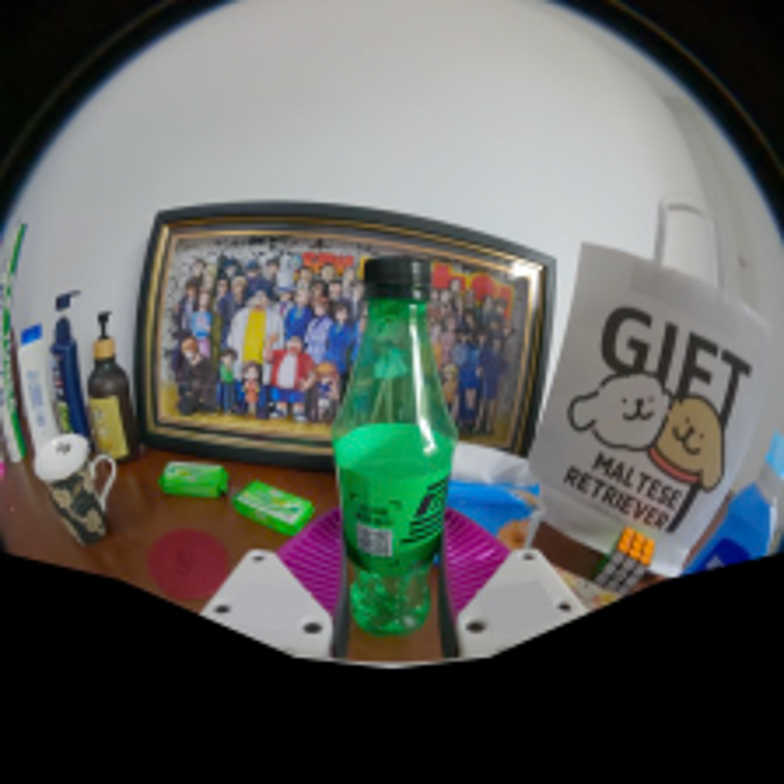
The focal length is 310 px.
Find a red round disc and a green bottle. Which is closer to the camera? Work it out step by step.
Red round disc: at (187, 565), depth ≈ 20.0 cm
Green bottle: at (393, 432), depth ≈ 10.0 cm
Comparison: 10.0 < 20.0
Answer: green bottle
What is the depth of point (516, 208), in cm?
43.7
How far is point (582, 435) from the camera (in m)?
0.31
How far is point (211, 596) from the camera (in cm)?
18.0
